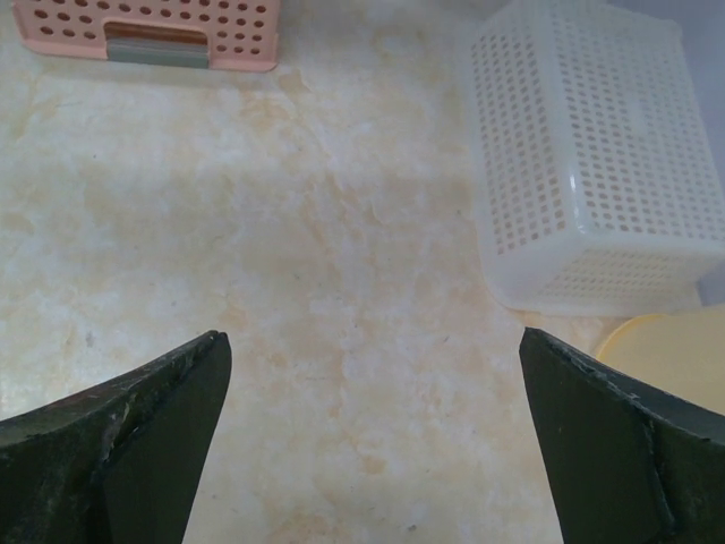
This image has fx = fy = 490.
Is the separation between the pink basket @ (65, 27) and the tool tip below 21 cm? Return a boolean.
False
